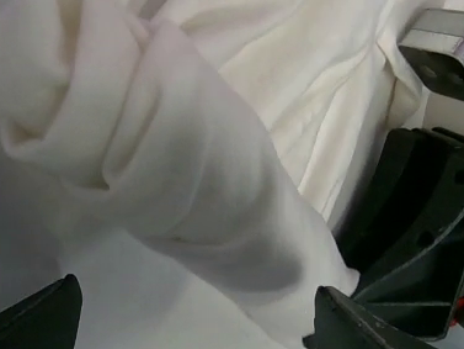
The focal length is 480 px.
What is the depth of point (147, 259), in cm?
18.5
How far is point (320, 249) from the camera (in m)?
0.177
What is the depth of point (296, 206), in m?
0.149
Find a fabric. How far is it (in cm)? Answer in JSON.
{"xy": [107, 99], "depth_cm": 10.6}
